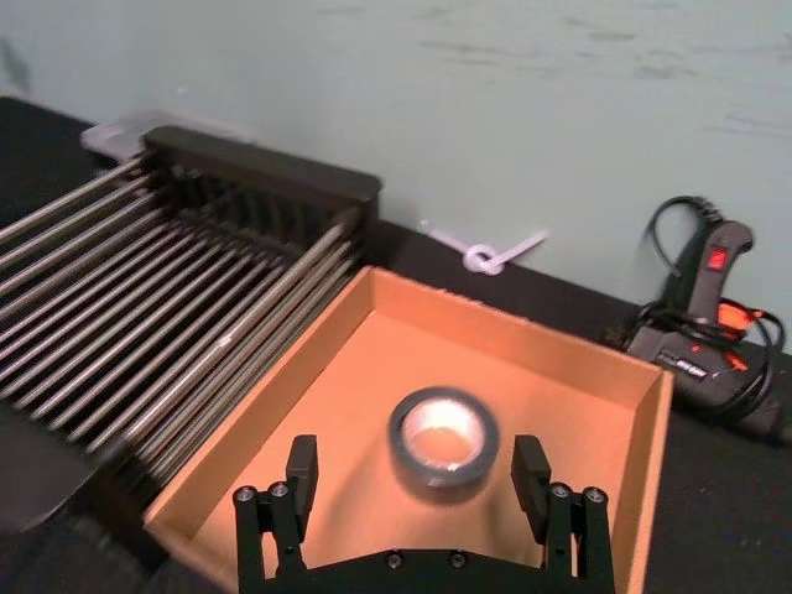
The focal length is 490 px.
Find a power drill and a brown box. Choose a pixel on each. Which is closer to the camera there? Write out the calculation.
Power drill: at (691, 333), depth ≈ 27.9 cm
Brown box: at (394, 337), depth ≈ 34.5 cm
Comparison: 27.9 < 34.5
Answer: power drill
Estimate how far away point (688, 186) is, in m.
0.297
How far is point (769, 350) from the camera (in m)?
0.267
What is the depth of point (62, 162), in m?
0.551
